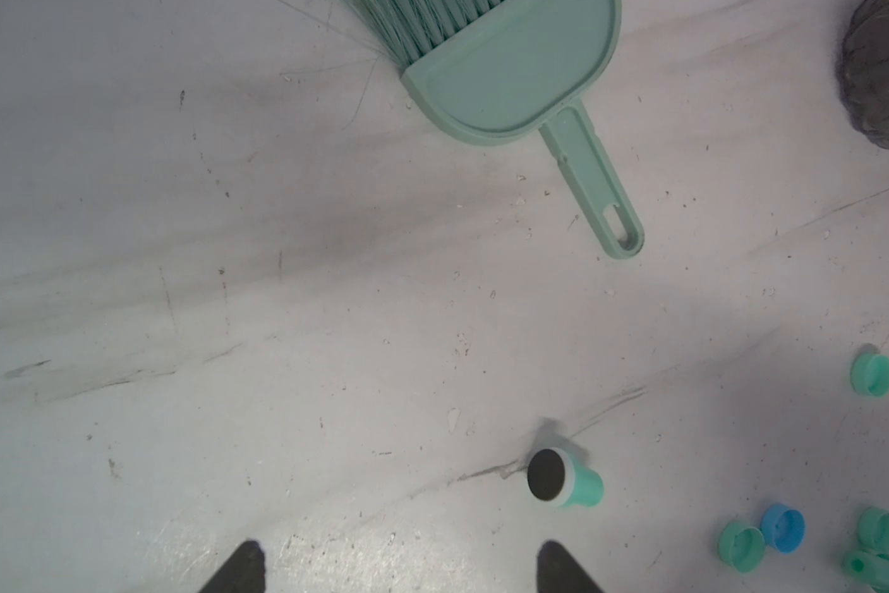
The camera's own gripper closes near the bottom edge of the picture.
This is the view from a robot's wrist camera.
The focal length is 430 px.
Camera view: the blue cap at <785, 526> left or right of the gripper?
Right

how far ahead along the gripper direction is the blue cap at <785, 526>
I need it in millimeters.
122 millimeters

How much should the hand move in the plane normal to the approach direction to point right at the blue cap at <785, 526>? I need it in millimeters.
Right 238 millimeters, down 139 millimeters

